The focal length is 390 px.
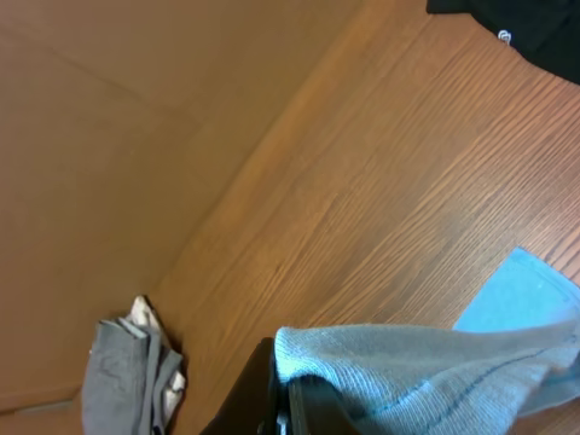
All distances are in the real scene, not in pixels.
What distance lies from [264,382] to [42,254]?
81.7 cm

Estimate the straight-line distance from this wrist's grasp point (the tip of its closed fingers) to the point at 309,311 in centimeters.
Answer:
55.8

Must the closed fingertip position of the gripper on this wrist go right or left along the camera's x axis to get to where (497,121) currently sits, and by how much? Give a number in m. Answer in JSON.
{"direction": "right", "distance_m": 0.276}

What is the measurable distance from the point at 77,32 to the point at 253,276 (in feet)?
1.589

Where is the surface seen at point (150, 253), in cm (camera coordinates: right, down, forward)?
(-31.5, 8.1, 87.8)

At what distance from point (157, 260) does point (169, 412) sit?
0.325 meters

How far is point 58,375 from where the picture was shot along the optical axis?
0.990 meters

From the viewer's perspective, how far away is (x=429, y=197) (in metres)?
0.556

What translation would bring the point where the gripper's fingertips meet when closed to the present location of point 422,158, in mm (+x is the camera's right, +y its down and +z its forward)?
(196, -120, 483)

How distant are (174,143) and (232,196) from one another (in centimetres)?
17.6

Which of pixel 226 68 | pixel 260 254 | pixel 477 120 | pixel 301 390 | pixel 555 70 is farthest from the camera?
pixel 260 254

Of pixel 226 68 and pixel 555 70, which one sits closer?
pixel 555 70

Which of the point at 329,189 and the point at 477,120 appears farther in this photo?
the point at 329,189

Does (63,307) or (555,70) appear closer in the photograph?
(555,70)

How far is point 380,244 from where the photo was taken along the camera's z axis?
587 millimetres

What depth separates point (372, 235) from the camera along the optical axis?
60.1cm

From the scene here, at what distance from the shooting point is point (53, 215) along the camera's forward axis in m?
0.697

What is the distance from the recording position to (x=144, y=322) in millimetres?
890

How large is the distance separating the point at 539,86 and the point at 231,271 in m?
0.591

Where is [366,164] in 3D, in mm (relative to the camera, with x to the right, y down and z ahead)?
(124, -86, 641)

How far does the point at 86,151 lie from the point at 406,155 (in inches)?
20.70

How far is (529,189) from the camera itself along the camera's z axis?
1.557 ft

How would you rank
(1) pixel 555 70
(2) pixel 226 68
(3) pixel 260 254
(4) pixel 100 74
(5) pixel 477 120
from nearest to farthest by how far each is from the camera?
(1) pixel 555 70 < (5) pixel 477 120 < (4) pixel 100 74 < (2) pixel 226 68 < (3) pixel 260 254

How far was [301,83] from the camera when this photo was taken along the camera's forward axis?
0.791 metres

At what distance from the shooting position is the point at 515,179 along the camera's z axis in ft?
1.603

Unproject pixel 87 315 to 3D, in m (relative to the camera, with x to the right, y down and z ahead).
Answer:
(-0.474, 0.231, 0.904)

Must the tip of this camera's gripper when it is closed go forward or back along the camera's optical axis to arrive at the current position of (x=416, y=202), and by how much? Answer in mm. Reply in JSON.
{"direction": "forward", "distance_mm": 473}
